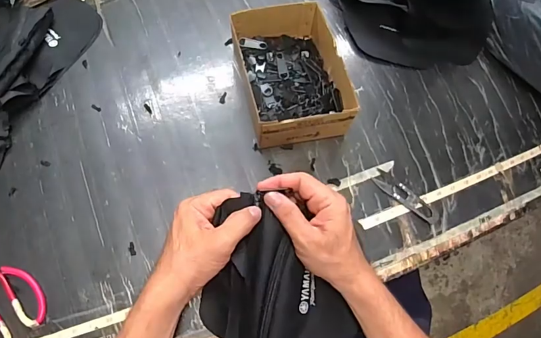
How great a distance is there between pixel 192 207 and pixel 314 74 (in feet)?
0.834

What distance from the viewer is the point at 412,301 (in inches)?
23.45

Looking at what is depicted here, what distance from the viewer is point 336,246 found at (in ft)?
1.343

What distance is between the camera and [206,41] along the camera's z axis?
0.567 metres

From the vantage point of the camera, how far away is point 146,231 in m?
0.476

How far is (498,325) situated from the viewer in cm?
117.5

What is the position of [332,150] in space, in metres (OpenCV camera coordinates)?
(0.081, -0.025, 0.523)

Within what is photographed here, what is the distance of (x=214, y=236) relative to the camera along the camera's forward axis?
1.283 feet

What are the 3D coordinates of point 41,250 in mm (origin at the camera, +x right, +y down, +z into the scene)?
(-297, 99, 456)

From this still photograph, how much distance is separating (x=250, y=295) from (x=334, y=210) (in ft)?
0.429

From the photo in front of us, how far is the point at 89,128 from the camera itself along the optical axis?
1.684 feet

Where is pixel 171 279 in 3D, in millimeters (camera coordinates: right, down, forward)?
(-97, 108, 376)

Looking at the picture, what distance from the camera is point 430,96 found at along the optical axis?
1.833 feet

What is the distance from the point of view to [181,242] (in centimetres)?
38.9
